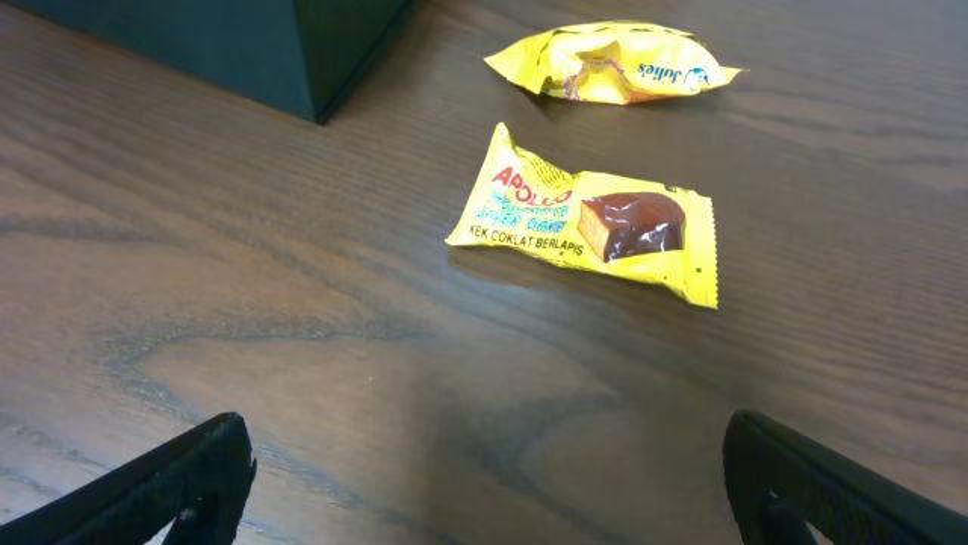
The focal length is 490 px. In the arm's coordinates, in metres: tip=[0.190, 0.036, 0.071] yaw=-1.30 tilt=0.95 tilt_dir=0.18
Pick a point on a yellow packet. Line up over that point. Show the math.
Yellow packet: pixel (626, 227)
Going straight down, the gripper lands at: (446, 491)
Error right in the picture: about 0.066 m
Error up in the picture: about 0.095 m
Picture right, in the arm's axes = (cos(yaw), sin(yaw)) = (cos(-1.30), sin(-1.30)) = (0.267, -0.964)
Picture up, in the arm's axes = (-sin(yaw), cos(yaw)) = (0.964, 0.267)
Move = error right * picture right + error up * picture up = 0.066 * (0.267, -0.964) + 0.095 * (0.964, 0.267) = (0.109, -0.038) m
Goal = tip + move = (0.190, 0.036) + (0.109, -0.038) = (0.299, -0.002) m
Distance to move = sqrt(0.109^2 + (-0.038)^2) = 0.115 m
Already lined up (within 0.02 m)? 0.115 >= 0.02, so no
